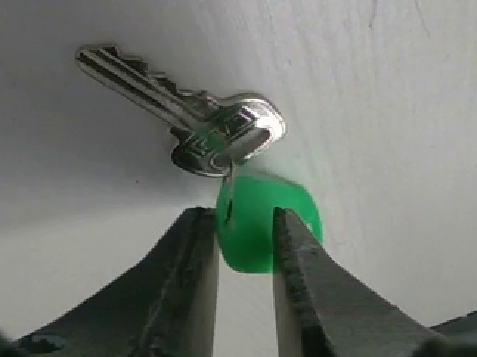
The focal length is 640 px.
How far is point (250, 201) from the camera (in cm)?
15.0
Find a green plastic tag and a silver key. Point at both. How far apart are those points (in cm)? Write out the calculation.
Green plastic tag: at (262, 193), depth ~ 15.3 cm
Silver key: at (226, 129), depth ~ 13.7 cm
Offset in the image plane ~ 1.7 cm
Depth offset = 15.3 - 13.7 = 1.6 cm
Straight-line distance = sqrt(offset in the image plane**2 + depth offset**2) = sqrt(1.7**2 + 1.6**2) = 2.3 cm
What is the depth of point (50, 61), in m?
0.11
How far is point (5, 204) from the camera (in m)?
0.14
